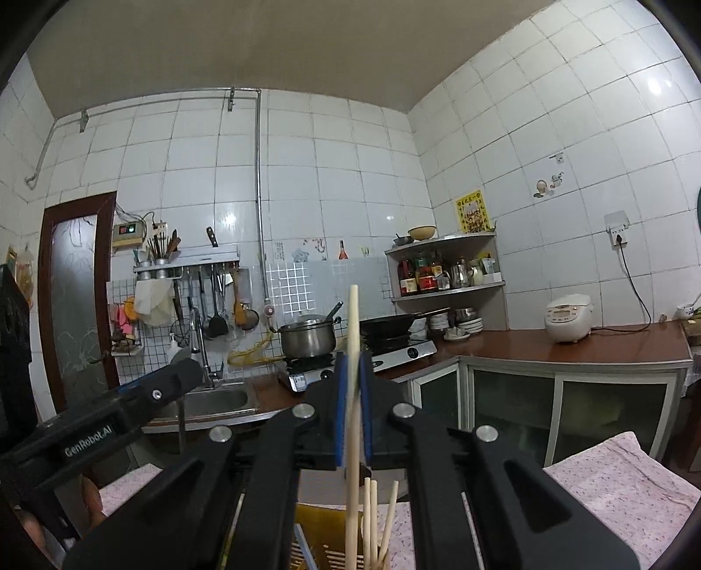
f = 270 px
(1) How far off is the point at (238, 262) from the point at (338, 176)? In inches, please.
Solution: Somewhere around 34 inches.
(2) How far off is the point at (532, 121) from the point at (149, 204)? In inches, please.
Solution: Somewhere around 90 inches.
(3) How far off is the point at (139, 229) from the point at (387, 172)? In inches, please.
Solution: Somewhere around 67 inches.
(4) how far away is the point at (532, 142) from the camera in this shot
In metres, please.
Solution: Approximately 1.15 metres.
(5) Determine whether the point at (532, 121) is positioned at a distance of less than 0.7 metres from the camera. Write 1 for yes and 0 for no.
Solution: 0
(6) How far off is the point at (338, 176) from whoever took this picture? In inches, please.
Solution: 67 inches or so.
